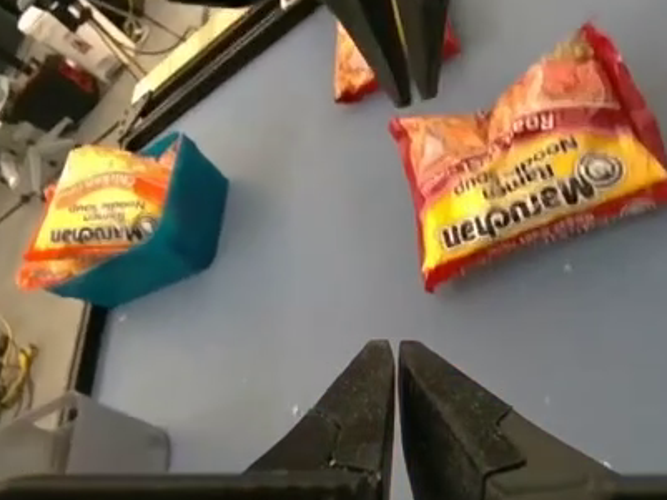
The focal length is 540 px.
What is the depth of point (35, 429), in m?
0.421
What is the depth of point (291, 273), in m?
0.413
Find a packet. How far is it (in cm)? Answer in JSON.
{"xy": [528, 171], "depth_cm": 27.3}
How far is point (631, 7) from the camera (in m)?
0.326
